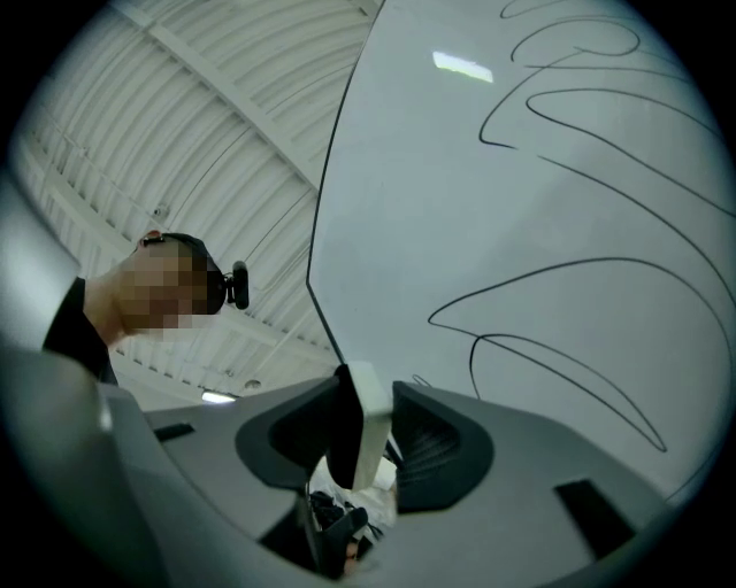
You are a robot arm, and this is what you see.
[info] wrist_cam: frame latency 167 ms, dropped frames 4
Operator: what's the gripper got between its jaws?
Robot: it's holding a pale block with a black side that looks like a whiteboard eraser.
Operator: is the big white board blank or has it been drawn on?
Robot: drawn on, with loopy dark lines
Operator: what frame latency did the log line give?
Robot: 167 ms
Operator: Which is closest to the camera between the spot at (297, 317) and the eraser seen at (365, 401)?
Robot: the eraser seen at (365, 401)
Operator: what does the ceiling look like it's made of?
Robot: it looks like ribbed metal panels painted white.
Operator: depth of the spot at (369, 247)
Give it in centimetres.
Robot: 21.8 cm
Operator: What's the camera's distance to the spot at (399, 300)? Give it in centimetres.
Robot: 17.2 cm
